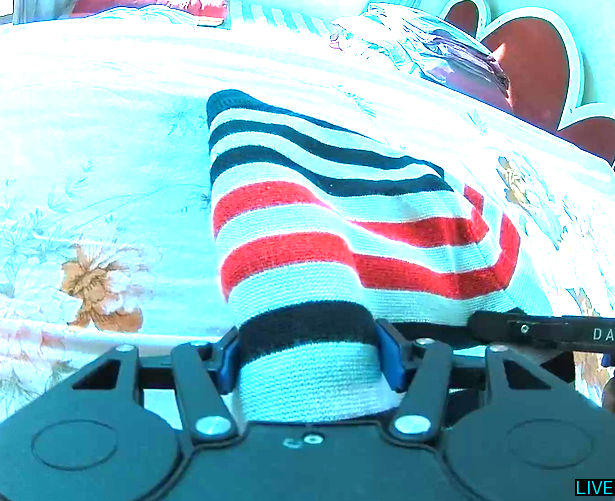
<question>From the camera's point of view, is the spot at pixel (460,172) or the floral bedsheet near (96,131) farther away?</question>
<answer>spot at pixel (460,172)</answer>
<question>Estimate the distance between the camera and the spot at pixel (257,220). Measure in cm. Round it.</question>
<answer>15</answer>
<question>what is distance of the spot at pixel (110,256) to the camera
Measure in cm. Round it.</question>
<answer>17</answer>
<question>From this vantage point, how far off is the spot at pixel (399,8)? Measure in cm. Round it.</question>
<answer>102</answer>
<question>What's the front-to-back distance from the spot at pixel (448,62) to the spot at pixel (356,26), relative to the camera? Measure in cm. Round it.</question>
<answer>25</answer>
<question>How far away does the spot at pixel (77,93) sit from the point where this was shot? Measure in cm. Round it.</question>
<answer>23</answer>
